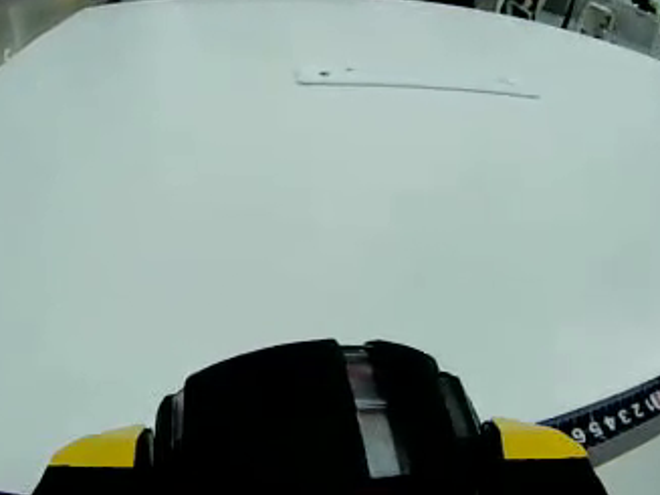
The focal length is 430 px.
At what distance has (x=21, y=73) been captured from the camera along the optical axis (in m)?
0.443

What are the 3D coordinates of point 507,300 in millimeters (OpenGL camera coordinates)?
(95, -29, -215)

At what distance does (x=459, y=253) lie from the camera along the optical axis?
9.45 inches

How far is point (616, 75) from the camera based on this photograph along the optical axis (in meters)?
0.637

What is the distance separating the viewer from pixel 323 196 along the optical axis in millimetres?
272

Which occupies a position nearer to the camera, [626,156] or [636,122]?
[626,156]

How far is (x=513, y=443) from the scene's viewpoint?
0.280ft

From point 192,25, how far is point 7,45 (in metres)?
3.899

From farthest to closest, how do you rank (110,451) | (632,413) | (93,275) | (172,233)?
1. (172,233)
2. (93,275)
3. (632,413)
4. (110,451)

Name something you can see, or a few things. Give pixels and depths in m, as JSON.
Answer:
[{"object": "long white power strip", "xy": [416, 79], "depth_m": 0.451}, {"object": "blade", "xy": [652, 405], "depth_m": 0.155}]

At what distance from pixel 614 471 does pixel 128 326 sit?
23.4 cm

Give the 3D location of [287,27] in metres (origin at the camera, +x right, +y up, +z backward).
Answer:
(-0.066, 0.334, -0.590)

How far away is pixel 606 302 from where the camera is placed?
0.708 feet

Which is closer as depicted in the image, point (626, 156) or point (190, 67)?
point (626, 156)

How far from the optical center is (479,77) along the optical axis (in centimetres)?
48.1

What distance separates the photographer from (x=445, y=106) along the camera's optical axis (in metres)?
0.398

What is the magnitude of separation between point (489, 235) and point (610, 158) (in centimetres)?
22.6

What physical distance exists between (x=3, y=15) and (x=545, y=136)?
5860 millimetres
